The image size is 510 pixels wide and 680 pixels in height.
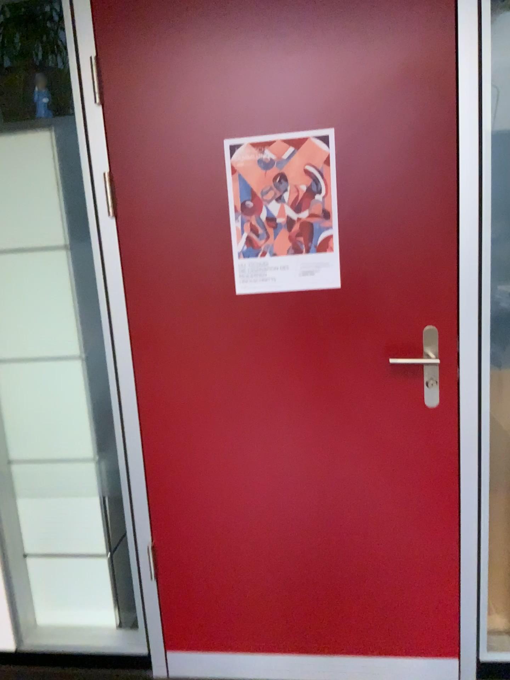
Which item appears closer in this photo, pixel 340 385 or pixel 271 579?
pixel 340 385

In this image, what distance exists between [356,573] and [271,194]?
3.81 ft

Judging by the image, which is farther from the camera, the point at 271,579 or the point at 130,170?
the point at 271,579

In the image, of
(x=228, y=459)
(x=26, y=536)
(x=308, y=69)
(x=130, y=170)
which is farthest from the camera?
(x=26, y=536)

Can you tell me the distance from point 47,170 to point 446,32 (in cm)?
118

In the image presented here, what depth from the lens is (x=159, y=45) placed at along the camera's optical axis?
1515 mm

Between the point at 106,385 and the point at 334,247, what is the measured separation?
0.85 metres

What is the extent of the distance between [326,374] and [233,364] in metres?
0.27

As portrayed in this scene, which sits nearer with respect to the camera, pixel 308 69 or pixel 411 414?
pixel 308 69

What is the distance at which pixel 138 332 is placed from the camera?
1.68m

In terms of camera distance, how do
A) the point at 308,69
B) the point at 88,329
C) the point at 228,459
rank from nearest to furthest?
the point at 308,69 → the point at 228,459 → the point at 88,329

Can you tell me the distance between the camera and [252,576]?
5.85 feet

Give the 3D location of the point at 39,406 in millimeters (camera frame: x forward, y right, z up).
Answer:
(1891, -712, -246)

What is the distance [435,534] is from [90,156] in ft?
4.84

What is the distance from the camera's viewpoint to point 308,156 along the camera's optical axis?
4.99 feet

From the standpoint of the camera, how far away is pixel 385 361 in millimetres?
1603

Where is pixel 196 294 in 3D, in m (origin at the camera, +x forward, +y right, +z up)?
(1.64, -0.17, 0.11)

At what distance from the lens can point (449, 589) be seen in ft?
5.58

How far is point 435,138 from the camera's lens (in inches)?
58.1

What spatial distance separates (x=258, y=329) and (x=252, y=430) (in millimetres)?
306

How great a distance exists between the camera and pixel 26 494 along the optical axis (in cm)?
196

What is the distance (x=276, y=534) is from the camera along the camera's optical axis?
1746 mm

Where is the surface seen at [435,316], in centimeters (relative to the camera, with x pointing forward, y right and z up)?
(156, 50, 5)
